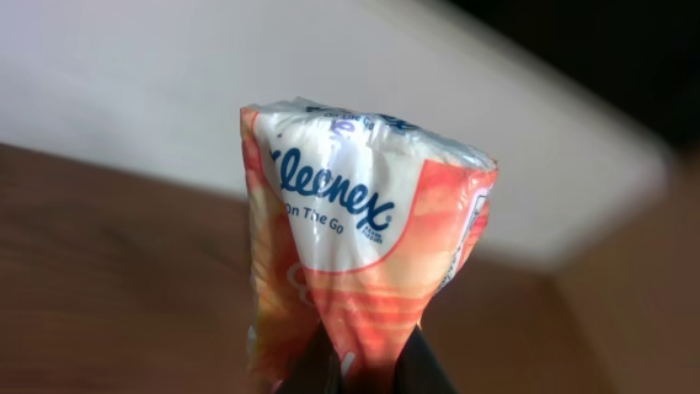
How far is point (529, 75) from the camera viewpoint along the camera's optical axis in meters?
0.57

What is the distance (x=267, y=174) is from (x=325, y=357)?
0.04 metres

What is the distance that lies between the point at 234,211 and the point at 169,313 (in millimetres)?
185

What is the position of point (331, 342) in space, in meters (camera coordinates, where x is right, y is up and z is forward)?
(-0.003, -0.028, 0.076)

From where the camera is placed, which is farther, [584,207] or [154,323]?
[584,207]

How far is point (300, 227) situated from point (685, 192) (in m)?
0.96

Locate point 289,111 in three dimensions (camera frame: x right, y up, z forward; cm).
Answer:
(-1.2, 1.7, 7.9)

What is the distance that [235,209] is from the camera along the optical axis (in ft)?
2.00

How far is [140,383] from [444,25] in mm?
519

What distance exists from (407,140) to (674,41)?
752 millimetres

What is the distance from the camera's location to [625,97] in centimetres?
66.7

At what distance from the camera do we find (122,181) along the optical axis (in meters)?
0.54

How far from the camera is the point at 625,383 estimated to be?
803mm

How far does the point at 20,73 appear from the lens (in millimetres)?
428

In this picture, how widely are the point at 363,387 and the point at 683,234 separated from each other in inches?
36.98

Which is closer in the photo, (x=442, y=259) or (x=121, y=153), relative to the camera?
(x=442, y=259)

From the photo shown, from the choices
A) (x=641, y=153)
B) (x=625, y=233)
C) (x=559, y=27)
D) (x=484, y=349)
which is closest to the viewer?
(x=559, y=27)

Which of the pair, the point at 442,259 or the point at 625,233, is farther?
the point at 625,233

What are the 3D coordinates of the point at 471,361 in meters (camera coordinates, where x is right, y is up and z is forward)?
(0.207, -0.278, 0.669)

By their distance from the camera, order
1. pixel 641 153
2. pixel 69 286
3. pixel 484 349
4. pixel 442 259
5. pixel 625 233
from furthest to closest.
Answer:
pixel 625 233 → pixel 641 153 → pixel 484 349 → pixel 69 286 → pixel 442 259

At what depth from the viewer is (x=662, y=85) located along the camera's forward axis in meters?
0.67

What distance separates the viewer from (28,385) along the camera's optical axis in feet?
1.20

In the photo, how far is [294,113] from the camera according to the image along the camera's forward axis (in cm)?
7.8
